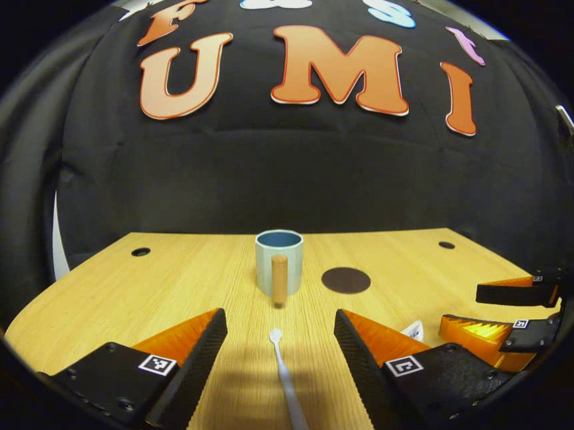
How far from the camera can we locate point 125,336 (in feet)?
0.64

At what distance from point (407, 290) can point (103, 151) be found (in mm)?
924

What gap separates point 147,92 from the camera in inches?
16.52

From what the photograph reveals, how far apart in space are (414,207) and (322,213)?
1.025 ft

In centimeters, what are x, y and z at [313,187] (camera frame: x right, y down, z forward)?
(7.1, -8.5, 57.0)

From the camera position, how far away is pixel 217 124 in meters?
0.49

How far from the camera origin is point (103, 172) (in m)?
0.50

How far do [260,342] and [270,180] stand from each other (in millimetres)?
438

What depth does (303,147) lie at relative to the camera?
523 millimetres

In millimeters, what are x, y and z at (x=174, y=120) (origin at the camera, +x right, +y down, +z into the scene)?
(-300, -295, 470)

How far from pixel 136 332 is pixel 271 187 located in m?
0.49

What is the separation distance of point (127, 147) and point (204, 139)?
267 mm

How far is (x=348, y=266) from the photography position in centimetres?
43.3

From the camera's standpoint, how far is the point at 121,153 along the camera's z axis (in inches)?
19.26

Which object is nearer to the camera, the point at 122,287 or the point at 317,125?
the point at 122,287

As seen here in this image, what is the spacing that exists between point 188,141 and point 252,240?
13.93 inches

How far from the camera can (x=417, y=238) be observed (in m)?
0.56

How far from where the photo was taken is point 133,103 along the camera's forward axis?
42.9 centimetres

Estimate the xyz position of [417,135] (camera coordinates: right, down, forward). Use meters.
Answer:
(0.374, -0.259, 0.490)

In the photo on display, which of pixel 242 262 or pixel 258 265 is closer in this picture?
pixel 258 265

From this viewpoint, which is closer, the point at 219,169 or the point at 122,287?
the point at 122,287
